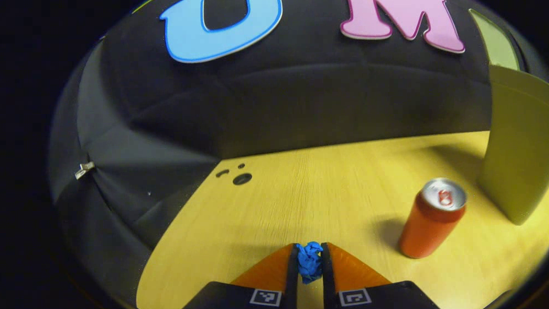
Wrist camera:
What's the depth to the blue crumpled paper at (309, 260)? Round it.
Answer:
The distance between the lens and the blue crumpled paper at (309, 260) is 11 cm.
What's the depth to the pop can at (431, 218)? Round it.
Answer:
The distance between the lens and the pop can at (431, 218) is 11 cm.
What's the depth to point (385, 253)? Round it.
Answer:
The distance between the lens and point (385, 253) is 17 cm.
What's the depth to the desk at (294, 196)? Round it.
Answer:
The distance between the lens and the desk at (294, 196) is 33 cm.
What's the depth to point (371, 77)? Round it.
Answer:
The distance between the lens and point (371, 77) is 32 cm.
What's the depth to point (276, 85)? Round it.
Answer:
The distance between the lens and point (276, 85) is 37 cm.
